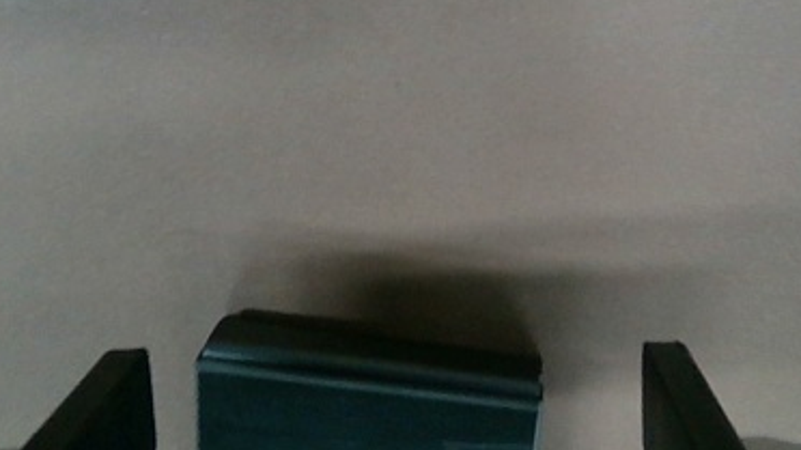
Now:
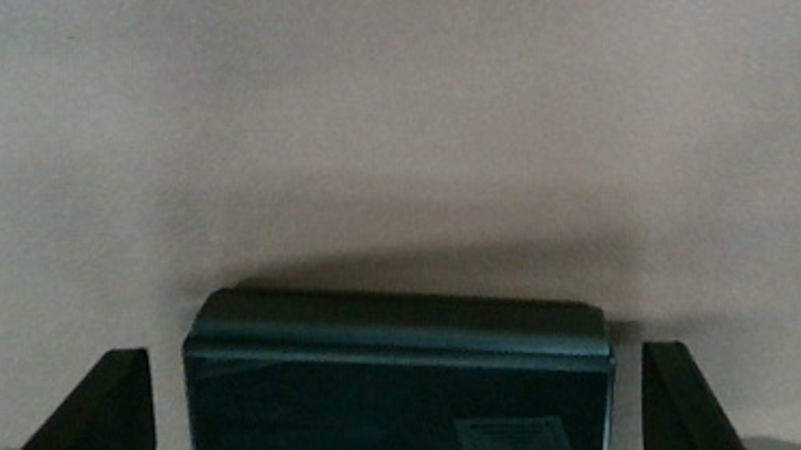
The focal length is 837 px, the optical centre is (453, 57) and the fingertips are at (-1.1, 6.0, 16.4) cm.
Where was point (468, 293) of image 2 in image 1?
[435, 336]
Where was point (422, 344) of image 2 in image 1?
[391, 376]
